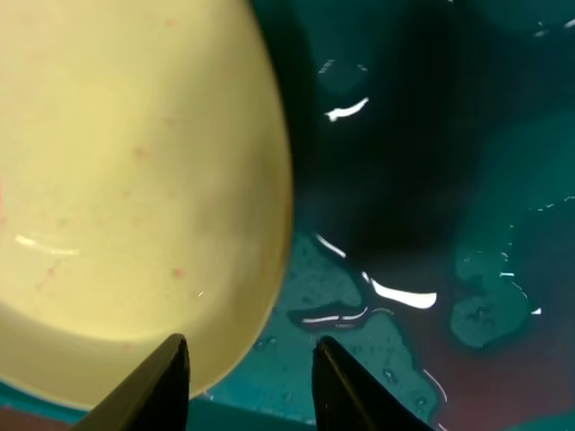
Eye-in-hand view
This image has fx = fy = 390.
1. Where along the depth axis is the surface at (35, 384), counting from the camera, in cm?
14.7 cm
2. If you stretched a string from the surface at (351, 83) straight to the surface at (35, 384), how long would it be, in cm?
16.3 cm
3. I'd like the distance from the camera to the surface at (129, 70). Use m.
0.102 m
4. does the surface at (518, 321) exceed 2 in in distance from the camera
yep
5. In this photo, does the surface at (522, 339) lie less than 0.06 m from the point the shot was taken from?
nope
